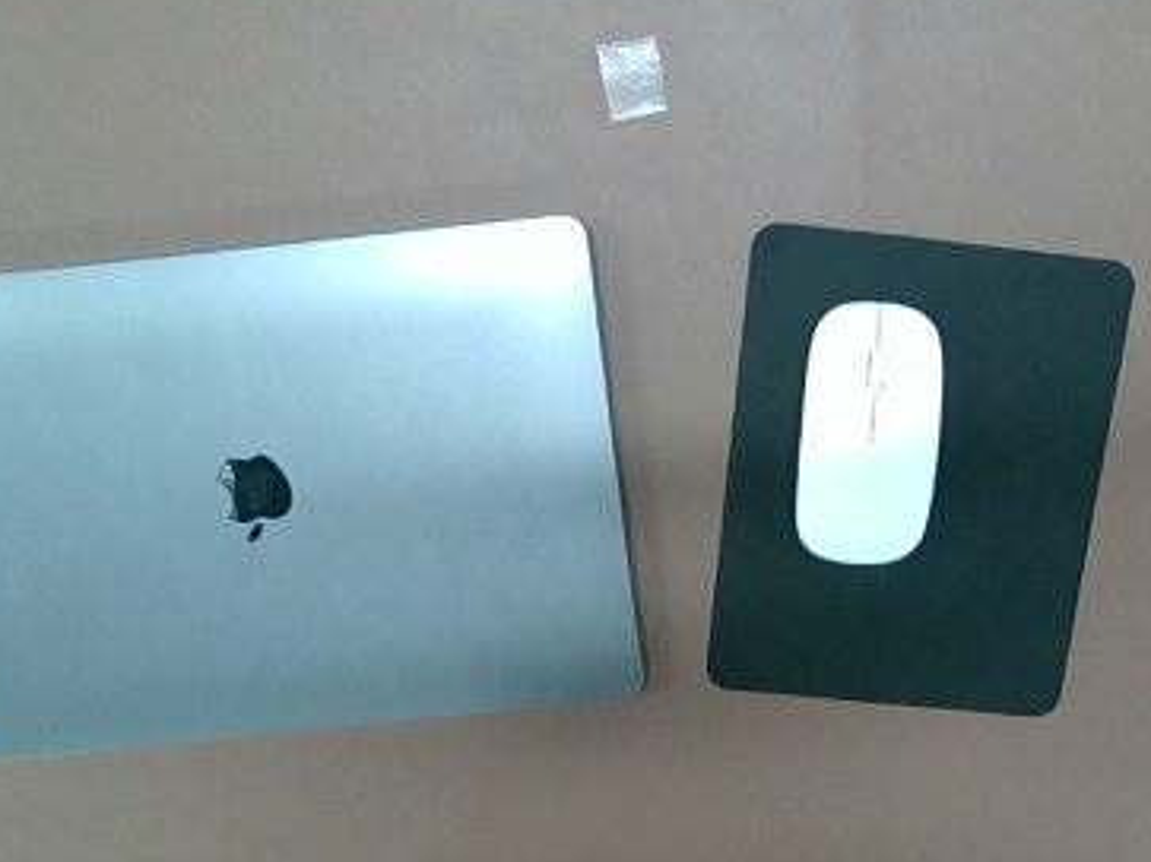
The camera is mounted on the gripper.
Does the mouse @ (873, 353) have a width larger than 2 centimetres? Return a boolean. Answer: true
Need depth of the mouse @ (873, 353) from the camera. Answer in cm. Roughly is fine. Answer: 52
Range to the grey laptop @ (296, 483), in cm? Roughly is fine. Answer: 52
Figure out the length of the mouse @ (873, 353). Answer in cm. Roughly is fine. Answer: 11
